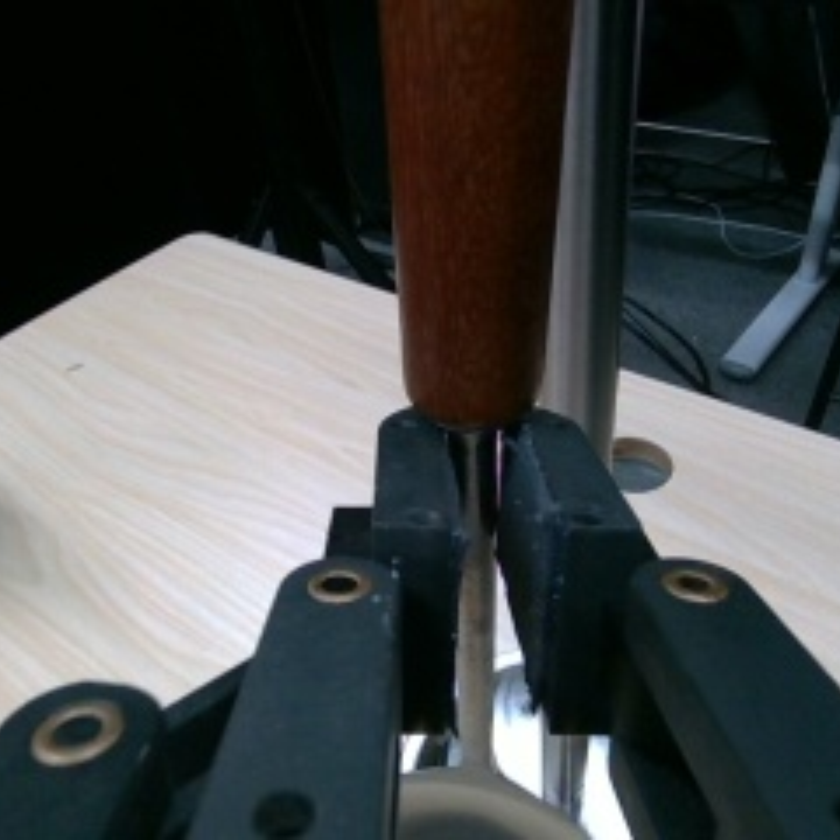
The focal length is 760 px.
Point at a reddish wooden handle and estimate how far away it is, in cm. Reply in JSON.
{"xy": [474, 54], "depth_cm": 6.9}
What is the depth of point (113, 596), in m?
0.45
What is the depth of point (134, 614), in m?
0.44
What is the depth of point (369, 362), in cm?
59.3
